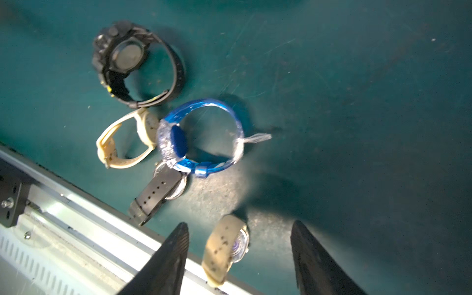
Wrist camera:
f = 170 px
Input: Closer to the jaws, the cream strap @ x=146, y=120 or is it the black watch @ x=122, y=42?
A: the black watch
B: the cream strap
Output: B
